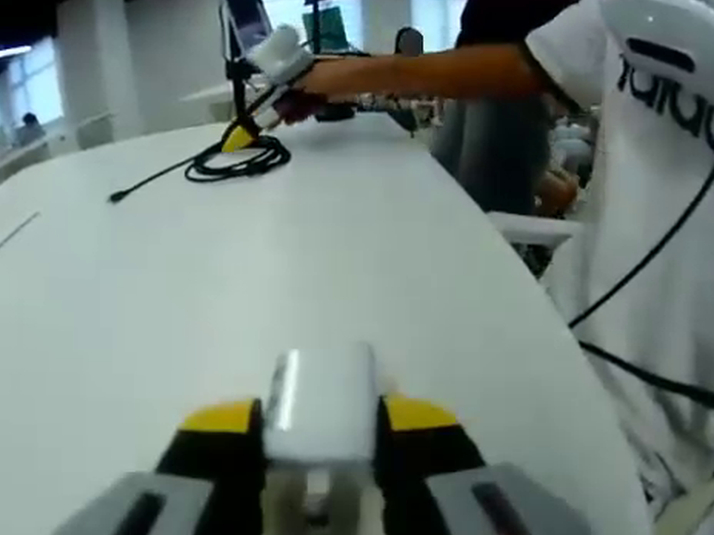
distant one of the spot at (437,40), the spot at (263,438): the spot at (437,40)
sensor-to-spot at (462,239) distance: 23.8cm
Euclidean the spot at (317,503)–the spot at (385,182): 29.9cm
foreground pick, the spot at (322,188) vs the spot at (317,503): the spot at (317,503)
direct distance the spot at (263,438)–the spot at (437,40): 499.9cm
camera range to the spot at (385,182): 32.9cm
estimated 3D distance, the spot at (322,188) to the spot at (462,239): 15.1cm
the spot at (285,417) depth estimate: 9.0cm
